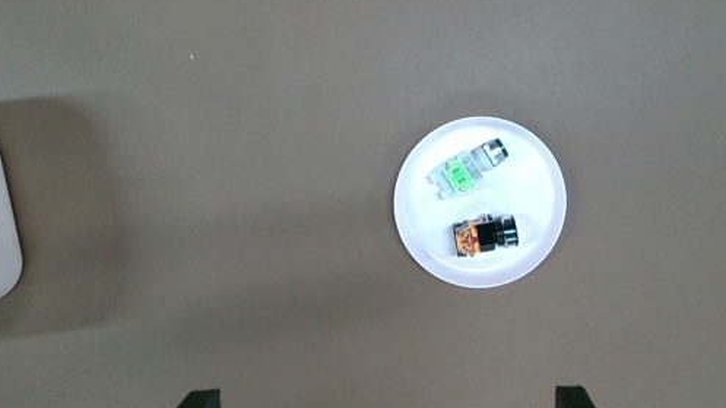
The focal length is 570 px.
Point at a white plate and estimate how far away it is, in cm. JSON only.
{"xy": [525, 189], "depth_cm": 61.9}
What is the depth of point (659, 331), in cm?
64.0
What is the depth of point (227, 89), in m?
0.606
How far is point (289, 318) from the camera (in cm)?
63.4
